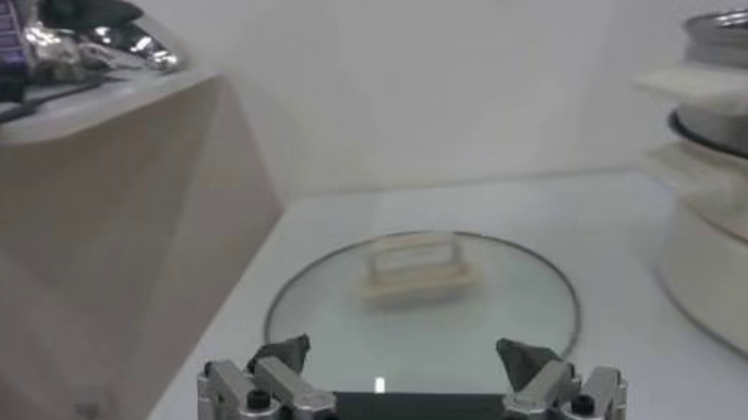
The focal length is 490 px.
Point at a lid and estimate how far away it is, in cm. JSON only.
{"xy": [424, 307], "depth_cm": 45.1}
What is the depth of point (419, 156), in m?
0.71
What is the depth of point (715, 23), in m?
0.39
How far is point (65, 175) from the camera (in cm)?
76.1
